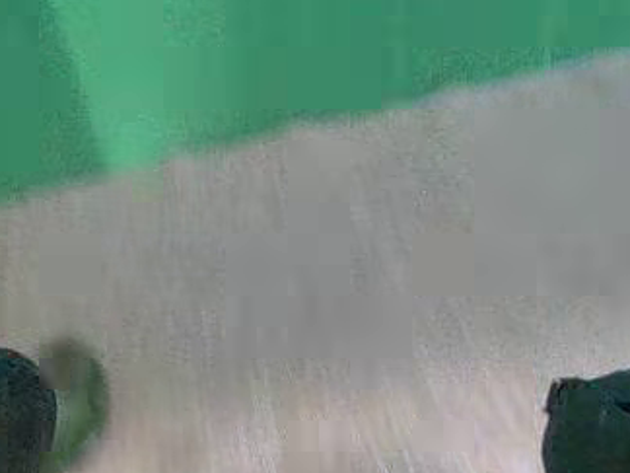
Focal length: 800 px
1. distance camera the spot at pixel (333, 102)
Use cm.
44.2 cm
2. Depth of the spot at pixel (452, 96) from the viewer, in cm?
45.6 cm
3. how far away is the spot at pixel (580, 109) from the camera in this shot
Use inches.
16.7 in
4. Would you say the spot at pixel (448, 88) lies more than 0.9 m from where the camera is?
no
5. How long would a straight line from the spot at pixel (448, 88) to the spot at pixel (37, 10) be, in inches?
8.6 in
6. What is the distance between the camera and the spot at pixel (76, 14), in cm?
38.2 cm
